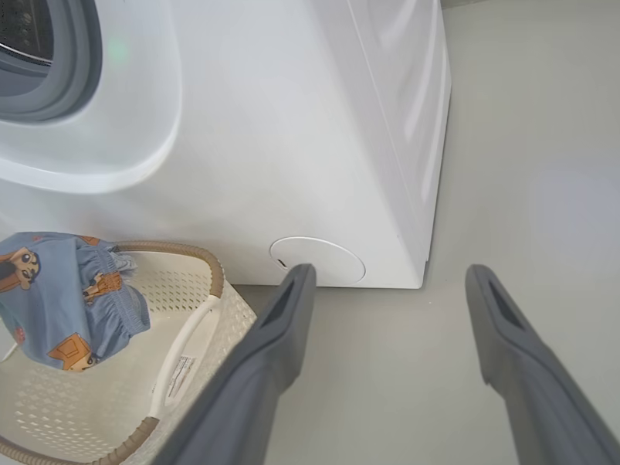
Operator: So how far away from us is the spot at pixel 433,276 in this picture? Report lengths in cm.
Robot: Looks like 42.9 cm.
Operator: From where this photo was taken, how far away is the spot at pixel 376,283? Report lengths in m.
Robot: Approximately 0.419 m.
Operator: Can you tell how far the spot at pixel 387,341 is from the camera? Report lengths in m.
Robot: 0.409 m from the camera.
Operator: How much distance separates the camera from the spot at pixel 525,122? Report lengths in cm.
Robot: It's 51.4 cm away.
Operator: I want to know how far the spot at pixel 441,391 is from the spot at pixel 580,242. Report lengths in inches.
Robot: Around 8.7 in.
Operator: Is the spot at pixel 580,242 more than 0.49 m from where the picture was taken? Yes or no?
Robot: No
